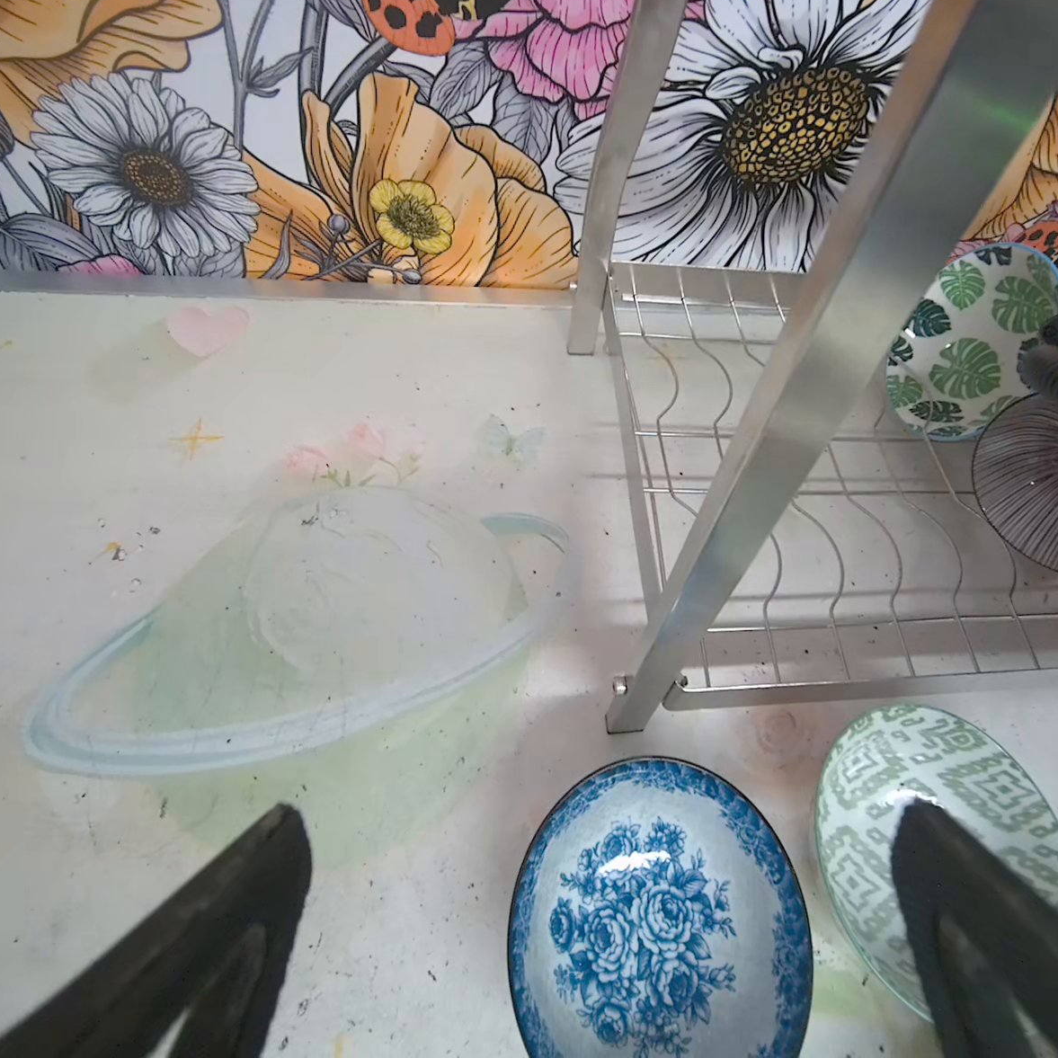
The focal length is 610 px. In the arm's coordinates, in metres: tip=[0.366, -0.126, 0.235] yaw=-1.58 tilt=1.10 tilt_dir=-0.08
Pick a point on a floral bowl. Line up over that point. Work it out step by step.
Floral bowl: at (660, 943)
Spot straight below the gripper: (537, 923)
Offset right in the image ~ 0.057 m
Offset up in the image ~ -0.004 m
Image right, in the arm's axes = (cos(yaw), sin(yaw)) = (cos(-1.58), sin(-1.58)) = (-0.009, -1.000)
Image up, in the arm's axes = (-sin(yaw), cos(yaw)) = (1.000, -0.009)
Move = offset right * image right + offset up * image up = 0.057 * (-0.009, -1.000) + (-0.004) * (1.000, -0.009) = (-0.005, -0.057) m
Goal = tip + move = (0.366, -0.126) + (-0.005, -0.057) = (0.361, -0.183) m
Length of the move = sqrt((-0.005)**2 + (-0.057)**2) = 0.057 m
Lined up before moving (within 0.02 m)? 0.057 >= 0.02, so no
